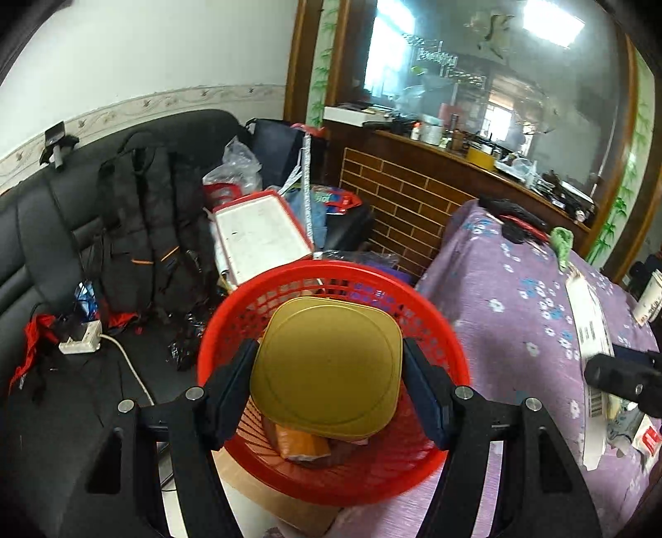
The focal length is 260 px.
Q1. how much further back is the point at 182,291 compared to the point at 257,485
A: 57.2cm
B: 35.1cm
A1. B

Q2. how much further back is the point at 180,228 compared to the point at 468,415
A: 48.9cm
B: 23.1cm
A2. A

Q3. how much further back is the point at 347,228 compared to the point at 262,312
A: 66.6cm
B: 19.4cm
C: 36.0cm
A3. A

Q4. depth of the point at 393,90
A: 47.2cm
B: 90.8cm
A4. B

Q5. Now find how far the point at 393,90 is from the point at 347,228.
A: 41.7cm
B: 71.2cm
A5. B

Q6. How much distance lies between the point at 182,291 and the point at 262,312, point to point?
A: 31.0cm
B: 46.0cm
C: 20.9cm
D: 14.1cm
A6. B

